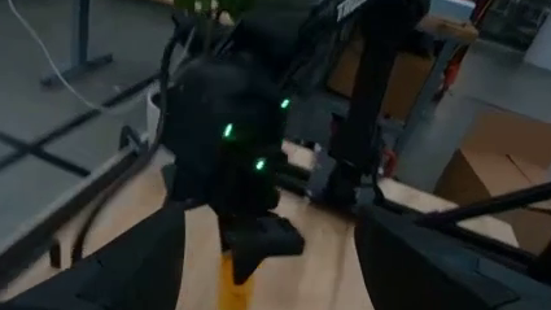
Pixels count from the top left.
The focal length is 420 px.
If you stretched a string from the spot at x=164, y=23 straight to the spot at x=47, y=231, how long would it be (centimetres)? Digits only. 419.2
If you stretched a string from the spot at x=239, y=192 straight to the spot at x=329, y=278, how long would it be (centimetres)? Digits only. 32.4
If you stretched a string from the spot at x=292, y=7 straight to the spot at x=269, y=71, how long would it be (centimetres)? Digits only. 6.4
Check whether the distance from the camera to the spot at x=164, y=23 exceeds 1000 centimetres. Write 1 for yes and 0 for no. 0
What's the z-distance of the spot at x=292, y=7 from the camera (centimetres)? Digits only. 37.5
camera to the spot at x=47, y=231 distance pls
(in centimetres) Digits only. 54.8
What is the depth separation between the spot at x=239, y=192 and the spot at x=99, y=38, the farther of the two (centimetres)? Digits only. 319.0
